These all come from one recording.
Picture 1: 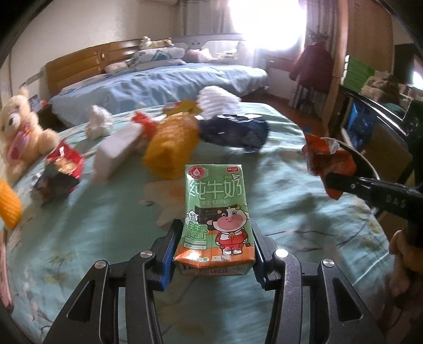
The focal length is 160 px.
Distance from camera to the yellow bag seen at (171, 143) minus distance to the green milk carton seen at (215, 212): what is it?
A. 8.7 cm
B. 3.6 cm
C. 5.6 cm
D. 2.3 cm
C.
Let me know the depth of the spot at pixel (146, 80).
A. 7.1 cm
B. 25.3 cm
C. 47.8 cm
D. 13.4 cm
C.
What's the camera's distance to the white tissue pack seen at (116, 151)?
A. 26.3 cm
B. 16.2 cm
B.
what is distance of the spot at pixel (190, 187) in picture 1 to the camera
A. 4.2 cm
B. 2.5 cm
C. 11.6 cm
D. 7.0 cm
C.
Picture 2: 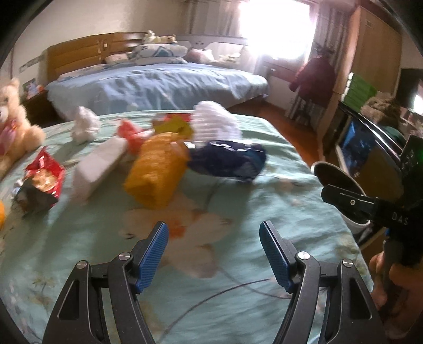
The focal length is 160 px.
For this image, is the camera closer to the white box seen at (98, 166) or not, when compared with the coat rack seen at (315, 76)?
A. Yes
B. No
A.
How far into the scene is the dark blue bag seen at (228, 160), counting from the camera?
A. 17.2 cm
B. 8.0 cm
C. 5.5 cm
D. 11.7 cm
A.
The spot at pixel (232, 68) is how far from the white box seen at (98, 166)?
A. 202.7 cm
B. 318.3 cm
A.
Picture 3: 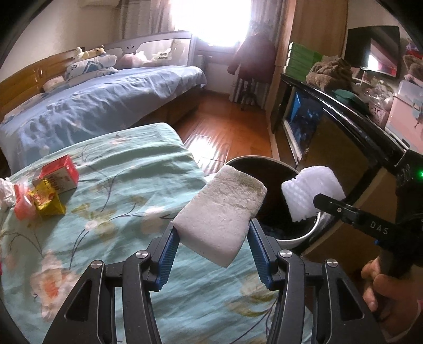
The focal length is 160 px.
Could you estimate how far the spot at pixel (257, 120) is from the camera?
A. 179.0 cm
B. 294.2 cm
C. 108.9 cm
A.
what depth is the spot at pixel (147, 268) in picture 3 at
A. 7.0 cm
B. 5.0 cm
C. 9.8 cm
A.
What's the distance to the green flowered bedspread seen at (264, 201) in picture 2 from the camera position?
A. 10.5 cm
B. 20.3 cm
B.
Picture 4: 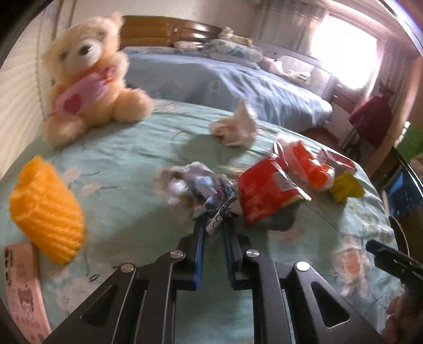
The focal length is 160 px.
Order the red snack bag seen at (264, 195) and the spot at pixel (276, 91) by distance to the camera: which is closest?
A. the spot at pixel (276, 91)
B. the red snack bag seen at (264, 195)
B.
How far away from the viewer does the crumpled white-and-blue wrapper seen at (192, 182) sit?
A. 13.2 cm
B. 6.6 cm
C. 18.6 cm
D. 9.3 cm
A.
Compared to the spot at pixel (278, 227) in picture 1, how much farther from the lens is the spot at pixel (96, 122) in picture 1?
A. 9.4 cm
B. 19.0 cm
A.
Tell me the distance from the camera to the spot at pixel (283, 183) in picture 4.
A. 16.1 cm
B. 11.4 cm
B.
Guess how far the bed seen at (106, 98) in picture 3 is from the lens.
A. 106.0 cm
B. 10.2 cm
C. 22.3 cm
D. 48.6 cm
D.
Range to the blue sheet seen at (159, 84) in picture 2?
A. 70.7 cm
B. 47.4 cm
B.
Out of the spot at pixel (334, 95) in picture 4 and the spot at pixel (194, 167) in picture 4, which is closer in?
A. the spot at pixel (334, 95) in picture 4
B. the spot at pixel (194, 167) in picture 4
B.
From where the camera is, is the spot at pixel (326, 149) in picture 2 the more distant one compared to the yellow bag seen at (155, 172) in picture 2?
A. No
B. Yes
B.
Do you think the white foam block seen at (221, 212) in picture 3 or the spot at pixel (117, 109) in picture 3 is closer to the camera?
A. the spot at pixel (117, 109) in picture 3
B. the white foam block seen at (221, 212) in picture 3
B.
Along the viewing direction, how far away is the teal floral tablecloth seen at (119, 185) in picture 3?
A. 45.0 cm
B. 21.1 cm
B.
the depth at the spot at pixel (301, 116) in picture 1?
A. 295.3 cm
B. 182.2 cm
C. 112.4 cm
B.
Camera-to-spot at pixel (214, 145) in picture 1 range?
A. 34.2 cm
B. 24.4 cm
B.
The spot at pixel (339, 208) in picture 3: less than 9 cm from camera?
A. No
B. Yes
A.
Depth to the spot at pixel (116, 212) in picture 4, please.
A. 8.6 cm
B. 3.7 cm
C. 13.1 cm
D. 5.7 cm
C.
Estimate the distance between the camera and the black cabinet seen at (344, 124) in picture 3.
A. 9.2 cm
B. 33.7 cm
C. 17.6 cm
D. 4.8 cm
B.
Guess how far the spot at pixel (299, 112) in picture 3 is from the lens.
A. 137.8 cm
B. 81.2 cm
B.
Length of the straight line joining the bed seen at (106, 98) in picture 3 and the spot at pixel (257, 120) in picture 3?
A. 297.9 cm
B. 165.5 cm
B.
